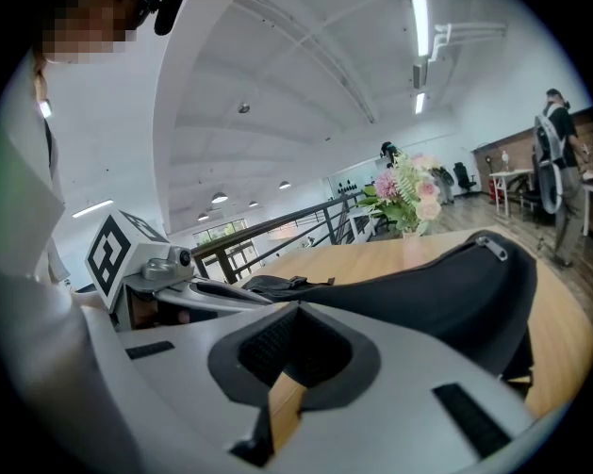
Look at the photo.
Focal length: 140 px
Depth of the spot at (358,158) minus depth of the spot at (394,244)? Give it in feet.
approx. 14.1 feet
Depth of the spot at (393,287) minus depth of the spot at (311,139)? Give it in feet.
approx. -15.7 feet
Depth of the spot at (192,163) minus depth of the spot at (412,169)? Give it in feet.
approx. 10.8 feet
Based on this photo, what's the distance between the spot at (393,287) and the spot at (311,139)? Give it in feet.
approx. 20.2 feet
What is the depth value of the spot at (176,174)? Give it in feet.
approx. 11.5 feet
